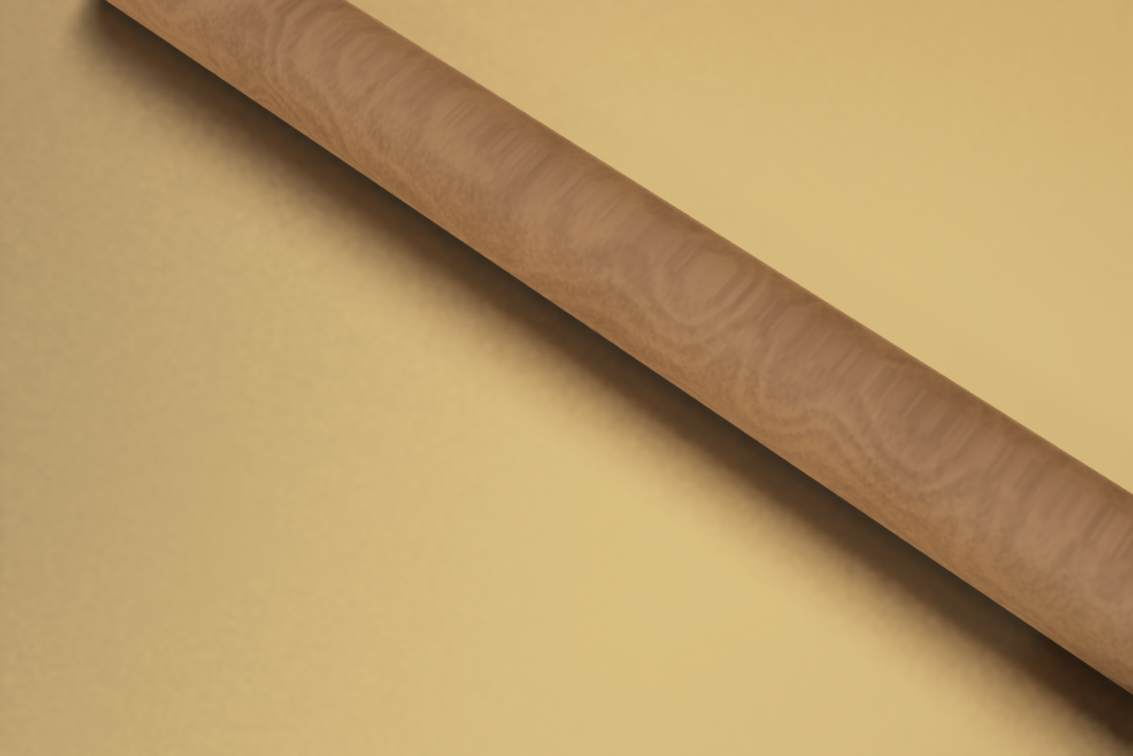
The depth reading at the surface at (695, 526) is 0.243m.
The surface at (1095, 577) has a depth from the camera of 0.214m.
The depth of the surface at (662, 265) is 0.239m.
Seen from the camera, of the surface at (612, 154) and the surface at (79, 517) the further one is the surface at (612, 154).
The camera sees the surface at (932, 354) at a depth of 0.260m.
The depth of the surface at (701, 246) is 0.241m.
